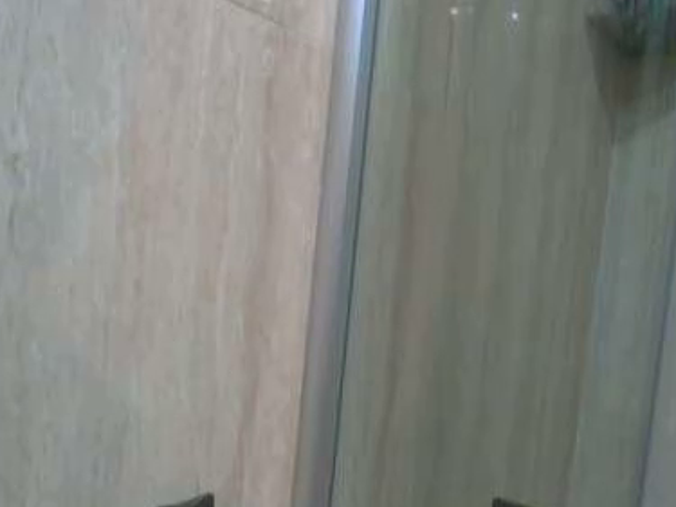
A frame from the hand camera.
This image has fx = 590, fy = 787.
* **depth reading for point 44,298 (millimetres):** 501
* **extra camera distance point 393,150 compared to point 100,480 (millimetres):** 140
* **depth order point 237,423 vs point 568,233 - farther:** point 237,423
